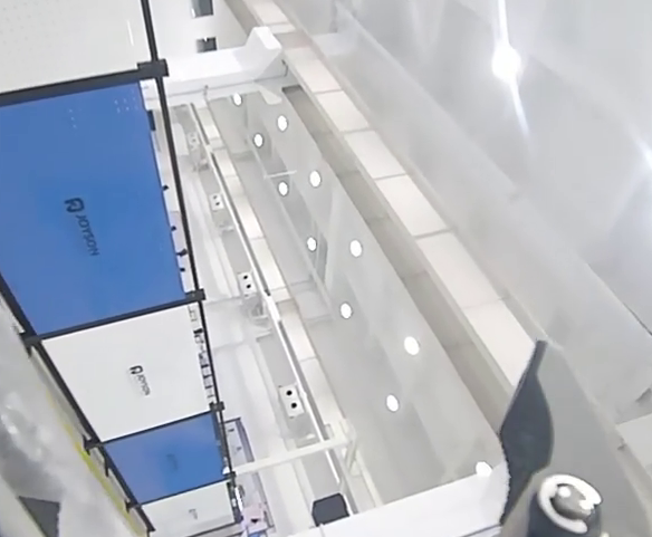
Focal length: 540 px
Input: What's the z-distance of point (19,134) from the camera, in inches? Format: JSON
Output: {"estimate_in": 86.5}
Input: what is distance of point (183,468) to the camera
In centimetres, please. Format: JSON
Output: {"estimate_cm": 456.8}
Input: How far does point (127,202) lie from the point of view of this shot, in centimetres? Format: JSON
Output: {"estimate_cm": 262.4}
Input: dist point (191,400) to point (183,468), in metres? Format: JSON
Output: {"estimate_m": 1.005}
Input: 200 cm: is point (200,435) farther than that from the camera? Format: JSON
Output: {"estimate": true}
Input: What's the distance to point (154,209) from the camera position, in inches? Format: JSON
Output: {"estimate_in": 106.8}
